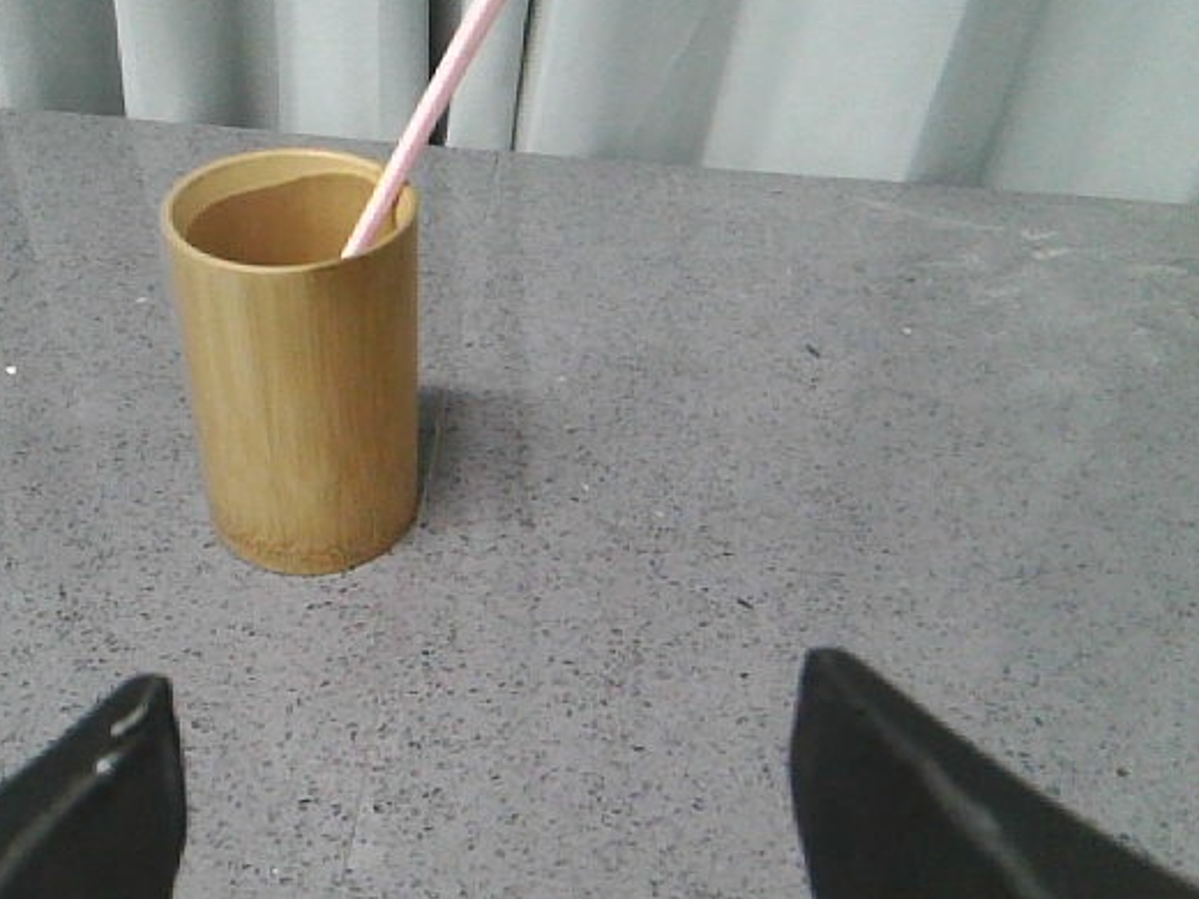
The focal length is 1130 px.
(1) How long is it, the tan bamboo cylinder?
a) 14.7 cm
b) 7.5 cm
Solution: a) 14.7 cm
(2) How wide should I open the fingers to get around the tan bamboo cylinder?
a) 7.4 cm
b) 16.0 cm
c) 3.5 cm
d) 34.3 cm
Solution: a) 7.4 cm
